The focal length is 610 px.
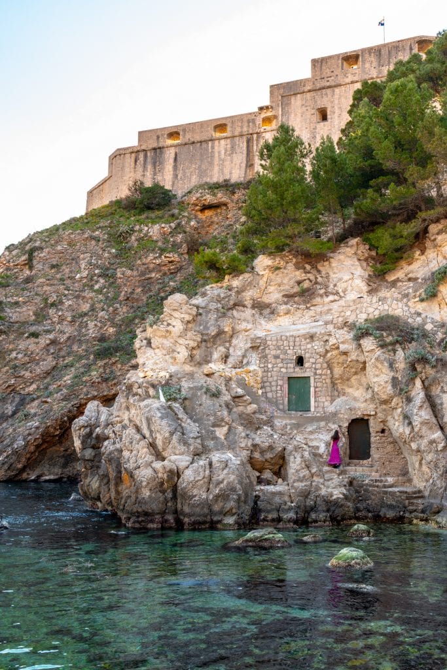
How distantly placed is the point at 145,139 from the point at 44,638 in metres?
37.7

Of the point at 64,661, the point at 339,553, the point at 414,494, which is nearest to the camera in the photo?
the point at 64,661

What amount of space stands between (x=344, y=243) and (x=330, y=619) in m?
15.2

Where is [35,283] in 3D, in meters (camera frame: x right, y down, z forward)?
(-10.13, -2.77, 32.78)

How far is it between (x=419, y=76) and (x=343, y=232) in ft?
22.8

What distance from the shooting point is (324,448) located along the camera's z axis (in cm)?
1659

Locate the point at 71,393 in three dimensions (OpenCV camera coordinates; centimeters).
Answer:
(-655, 253, 2620)

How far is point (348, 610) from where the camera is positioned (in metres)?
7.90

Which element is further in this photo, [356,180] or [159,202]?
[159,202]

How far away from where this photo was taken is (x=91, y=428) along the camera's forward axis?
18.3m

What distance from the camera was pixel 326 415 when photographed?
57.1ft

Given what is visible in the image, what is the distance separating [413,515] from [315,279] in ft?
28.0

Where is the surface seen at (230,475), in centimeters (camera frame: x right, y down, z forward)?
(17, 325, 1405)

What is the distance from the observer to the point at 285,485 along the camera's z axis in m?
14.8

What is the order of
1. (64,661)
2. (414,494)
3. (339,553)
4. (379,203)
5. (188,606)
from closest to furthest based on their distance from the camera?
(64,661)
(188,606)
(339,553)
(414,494)
(379,203)

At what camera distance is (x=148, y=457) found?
14570 millimetres

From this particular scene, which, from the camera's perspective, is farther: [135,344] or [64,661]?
[135,344]

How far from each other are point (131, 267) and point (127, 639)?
27400mm

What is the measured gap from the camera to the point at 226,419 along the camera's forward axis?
52.2 feet

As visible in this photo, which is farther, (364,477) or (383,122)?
(383,122)

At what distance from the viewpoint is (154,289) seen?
1242 inches

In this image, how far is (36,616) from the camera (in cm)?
765

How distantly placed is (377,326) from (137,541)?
8946 mm
